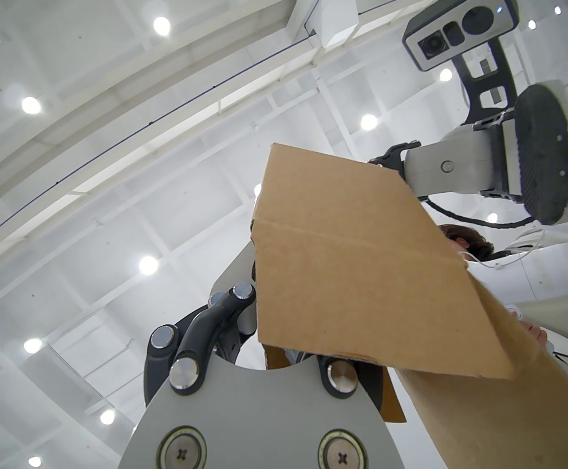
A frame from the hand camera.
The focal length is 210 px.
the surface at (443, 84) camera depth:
346.0 cm
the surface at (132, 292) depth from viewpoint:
391.7 cm
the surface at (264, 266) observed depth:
7.1 cm
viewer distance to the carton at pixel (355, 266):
7.5 cm
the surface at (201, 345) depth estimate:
6.9 cm
